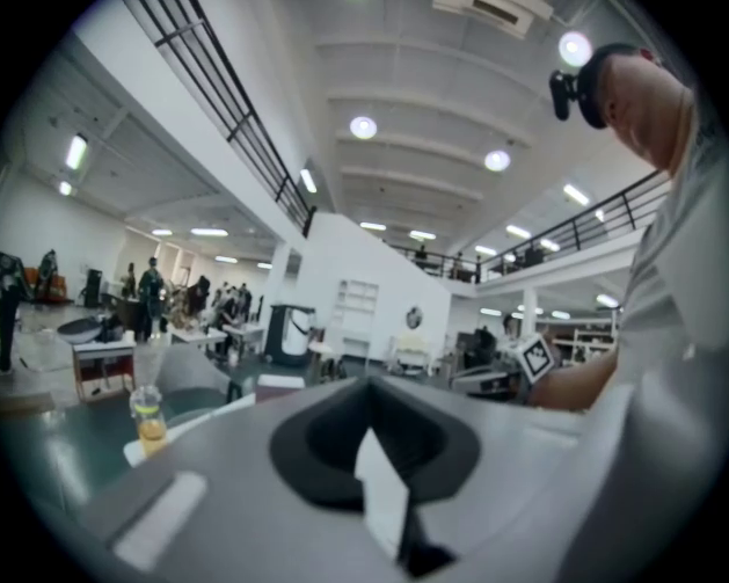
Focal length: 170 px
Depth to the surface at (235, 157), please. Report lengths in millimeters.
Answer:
1556 mm.
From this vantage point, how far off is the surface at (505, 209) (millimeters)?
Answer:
4304 mm.
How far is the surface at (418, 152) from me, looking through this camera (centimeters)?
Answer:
438.5 cm.
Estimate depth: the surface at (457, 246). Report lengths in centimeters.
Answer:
755.1 cm.
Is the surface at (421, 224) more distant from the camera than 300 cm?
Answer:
Yes.
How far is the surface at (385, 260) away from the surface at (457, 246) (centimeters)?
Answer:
528.2 cm.
